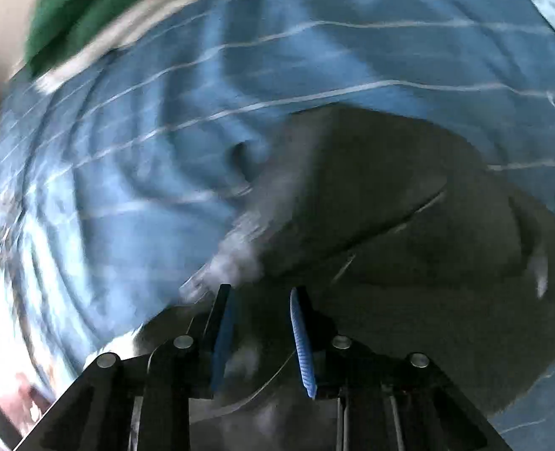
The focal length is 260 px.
| pixel 195,235 depth (metres) | 0.151 |
| closer to viewer pixel 340,286 vs pixel 238,125 | pixel 340,286 |
| real distance pixel 238,125 to pixel 340,286 (metres) | 0.105 |
| measured distance pixel 231,252 to pixel 195,235 (metres) | 0.040 |
